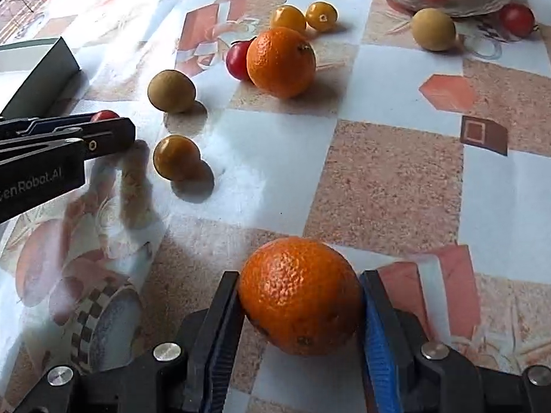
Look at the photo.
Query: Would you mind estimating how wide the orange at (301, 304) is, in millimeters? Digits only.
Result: 33
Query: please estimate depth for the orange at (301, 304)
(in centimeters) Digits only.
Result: 9
